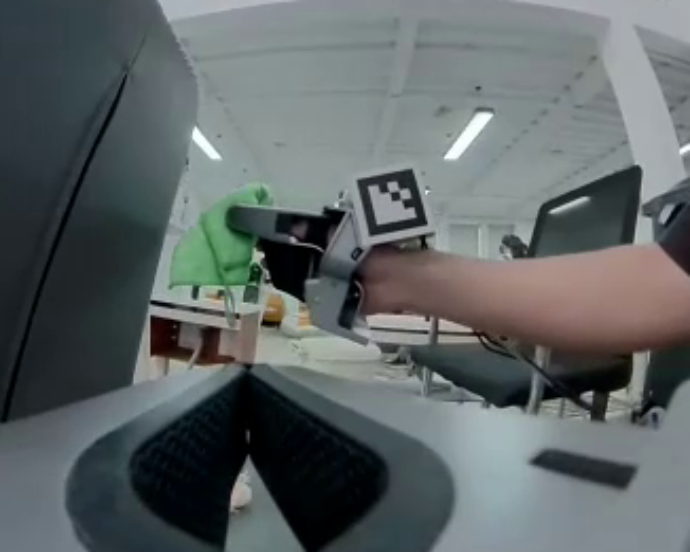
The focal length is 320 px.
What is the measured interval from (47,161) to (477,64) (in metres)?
3.459

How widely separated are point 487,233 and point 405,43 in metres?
5.079

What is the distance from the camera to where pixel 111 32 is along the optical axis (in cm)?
13.2

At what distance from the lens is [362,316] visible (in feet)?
1.049

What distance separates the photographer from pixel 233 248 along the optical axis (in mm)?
306

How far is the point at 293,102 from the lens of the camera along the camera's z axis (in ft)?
10.633

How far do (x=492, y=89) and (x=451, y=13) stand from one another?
1526 millimetres

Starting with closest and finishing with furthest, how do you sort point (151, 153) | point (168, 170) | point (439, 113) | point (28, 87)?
point (28, 87) < point (151, 153) < point (168, 170) < point (439, 113)

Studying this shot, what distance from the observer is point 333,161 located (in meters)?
4.977

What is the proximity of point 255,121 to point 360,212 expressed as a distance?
3981 millimetres

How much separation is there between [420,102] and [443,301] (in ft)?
11.984

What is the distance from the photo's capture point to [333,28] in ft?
7.042

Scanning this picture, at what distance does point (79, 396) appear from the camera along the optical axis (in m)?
0.230

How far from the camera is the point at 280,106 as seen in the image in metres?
3.299

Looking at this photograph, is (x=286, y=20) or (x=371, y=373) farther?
(x=286, y=20)

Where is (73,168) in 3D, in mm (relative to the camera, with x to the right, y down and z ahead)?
(-172, -65, 147)

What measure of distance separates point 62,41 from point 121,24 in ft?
0.188

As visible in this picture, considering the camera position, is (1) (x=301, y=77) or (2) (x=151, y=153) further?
(1) (x=301, y=77)

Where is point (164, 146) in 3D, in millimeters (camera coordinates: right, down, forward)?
(-169, -122, 254)

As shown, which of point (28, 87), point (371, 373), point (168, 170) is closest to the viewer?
point (28, 87)

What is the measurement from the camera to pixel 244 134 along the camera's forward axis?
12.939 ft

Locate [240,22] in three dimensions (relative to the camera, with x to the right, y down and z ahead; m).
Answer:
(-0.612, -1.742, 1.682)

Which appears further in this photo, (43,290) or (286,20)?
(286,20)
